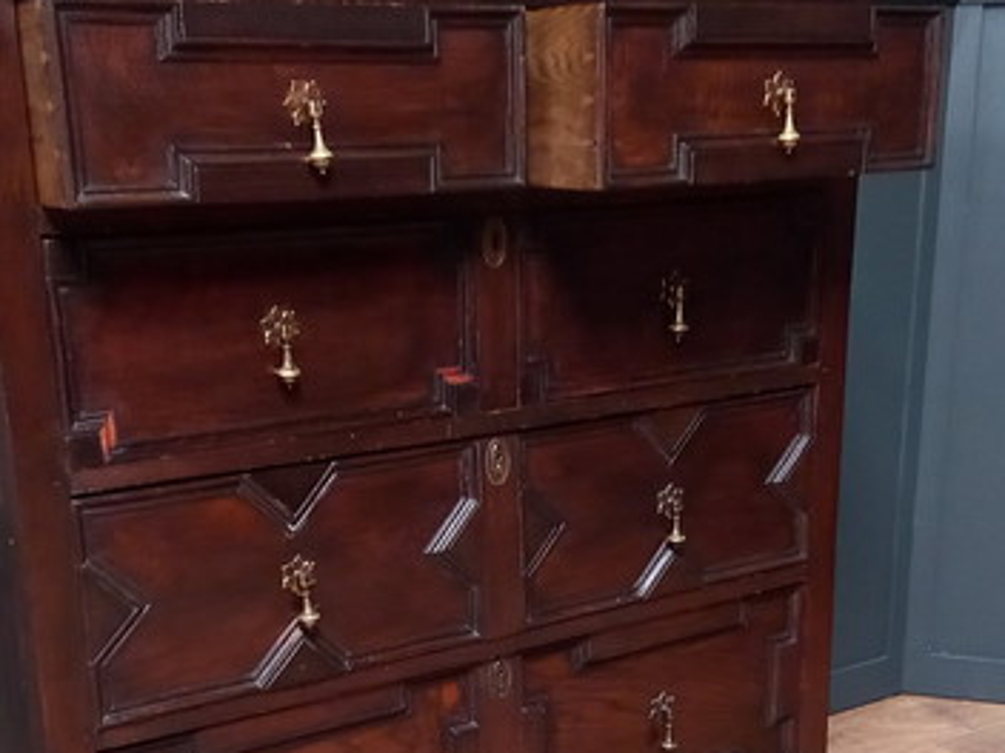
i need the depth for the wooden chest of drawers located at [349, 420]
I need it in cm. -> 221.5 cm
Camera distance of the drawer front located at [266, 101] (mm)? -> 2029 mm
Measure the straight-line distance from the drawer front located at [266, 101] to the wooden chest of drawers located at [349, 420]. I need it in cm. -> 31.5 cm
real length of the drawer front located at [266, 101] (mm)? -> 398 mm
